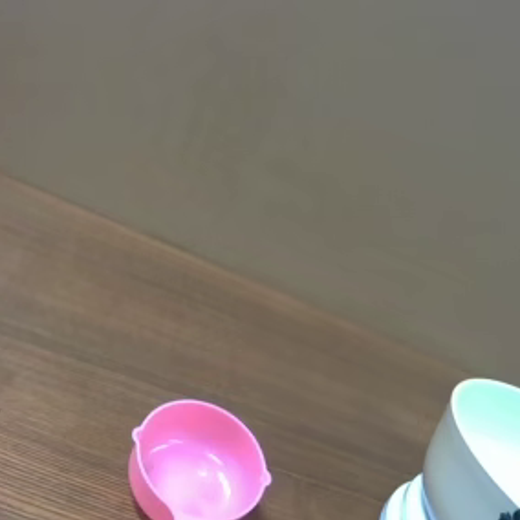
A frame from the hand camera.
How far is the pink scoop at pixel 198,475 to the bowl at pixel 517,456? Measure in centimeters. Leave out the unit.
22.2
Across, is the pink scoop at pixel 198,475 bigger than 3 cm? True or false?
true
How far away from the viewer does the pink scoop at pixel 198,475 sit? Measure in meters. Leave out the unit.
0.342
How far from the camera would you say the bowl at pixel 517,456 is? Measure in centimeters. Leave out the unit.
40.4
